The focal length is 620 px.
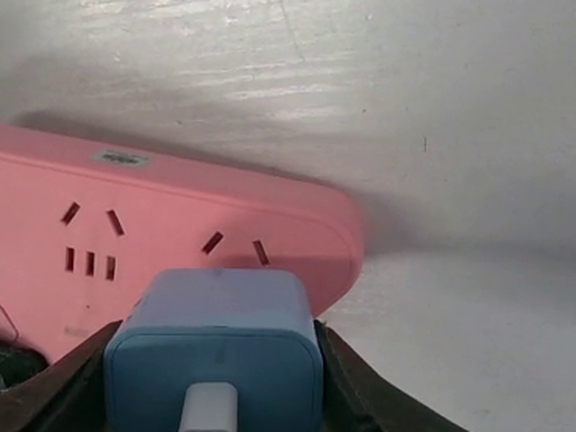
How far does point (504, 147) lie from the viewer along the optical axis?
0.565 ft

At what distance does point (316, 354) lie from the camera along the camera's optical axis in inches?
4.57

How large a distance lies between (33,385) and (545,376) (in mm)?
150

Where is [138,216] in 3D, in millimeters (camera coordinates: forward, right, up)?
(168, -42, 0)

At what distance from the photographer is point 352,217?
172 millimetres

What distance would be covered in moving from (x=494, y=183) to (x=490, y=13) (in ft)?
0.15

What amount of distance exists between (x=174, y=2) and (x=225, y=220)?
2.90 inches

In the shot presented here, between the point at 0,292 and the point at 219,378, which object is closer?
the point at 219,378

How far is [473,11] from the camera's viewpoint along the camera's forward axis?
0.17 meters

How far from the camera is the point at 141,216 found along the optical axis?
0.551ft

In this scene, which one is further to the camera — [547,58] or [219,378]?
[547,58]

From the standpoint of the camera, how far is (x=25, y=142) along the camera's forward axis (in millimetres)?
178

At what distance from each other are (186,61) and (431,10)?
0.244 feet

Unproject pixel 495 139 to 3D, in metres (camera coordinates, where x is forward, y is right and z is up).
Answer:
(0.173, 0.056, 0.020)

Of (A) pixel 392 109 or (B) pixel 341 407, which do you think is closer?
(B) pixel 341 407

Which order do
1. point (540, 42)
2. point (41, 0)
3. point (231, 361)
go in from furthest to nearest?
point (41, 0), point (540, 42), point (231, 361)

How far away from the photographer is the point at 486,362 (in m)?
0.19

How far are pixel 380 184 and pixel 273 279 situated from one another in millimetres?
57

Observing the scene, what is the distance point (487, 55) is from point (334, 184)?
0.06 metres

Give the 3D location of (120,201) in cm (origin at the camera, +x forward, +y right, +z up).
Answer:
(16.7, -4.6, 0.4)

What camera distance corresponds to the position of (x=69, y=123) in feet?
0.71

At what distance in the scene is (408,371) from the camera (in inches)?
7.89

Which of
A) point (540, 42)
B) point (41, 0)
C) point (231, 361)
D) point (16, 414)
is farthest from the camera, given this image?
point (41, 0)
